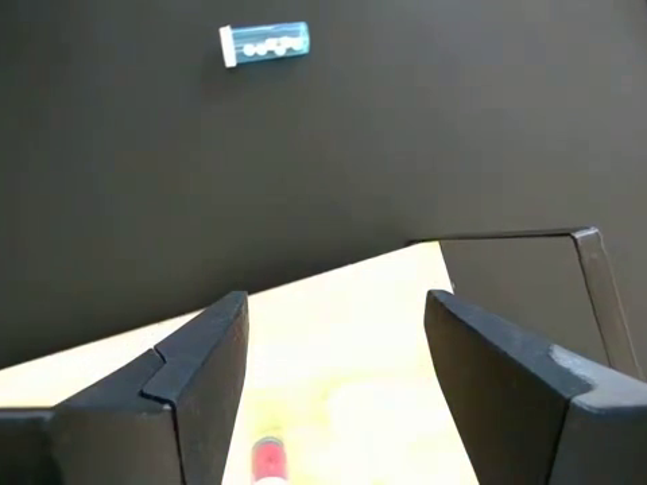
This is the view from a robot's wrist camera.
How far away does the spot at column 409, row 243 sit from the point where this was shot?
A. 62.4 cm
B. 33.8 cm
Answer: B.
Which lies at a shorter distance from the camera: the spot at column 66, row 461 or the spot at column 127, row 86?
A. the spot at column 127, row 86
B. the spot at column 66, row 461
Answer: B.
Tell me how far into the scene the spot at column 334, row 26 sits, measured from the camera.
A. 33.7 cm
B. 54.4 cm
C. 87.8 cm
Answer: A.
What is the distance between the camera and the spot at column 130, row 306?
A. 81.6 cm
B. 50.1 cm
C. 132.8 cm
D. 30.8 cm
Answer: D.
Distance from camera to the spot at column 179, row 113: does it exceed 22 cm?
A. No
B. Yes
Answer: B.
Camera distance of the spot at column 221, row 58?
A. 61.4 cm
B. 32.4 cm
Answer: B.
